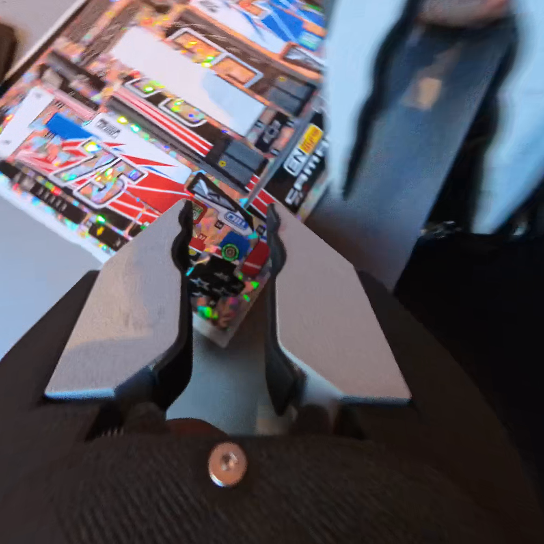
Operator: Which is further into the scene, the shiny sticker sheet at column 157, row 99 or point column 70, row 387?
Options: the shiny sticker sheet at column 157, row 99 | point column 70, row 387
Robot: the shiny sticker sheet at column 157, row 99
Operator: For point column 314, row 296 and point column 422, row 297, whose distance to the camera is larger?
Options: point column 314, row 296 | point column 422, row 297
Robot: point column 422, row 297
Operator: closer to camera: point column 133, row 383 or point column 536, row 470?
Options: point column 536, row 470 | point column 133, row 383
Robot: point column 133, row 383
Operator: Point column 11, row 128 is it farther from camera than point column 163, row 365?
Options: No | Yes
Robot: Yes
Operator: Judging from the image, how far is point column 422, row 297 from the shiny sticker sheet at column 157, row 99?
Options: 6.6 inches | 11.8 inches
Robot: 6.6 inches
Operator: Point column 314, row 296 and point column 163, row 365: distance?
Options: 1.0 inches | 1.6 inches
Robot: 1.6 inches
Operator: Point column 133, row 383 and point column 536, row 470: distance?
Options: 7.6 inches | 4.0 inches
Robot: 7.6 inches
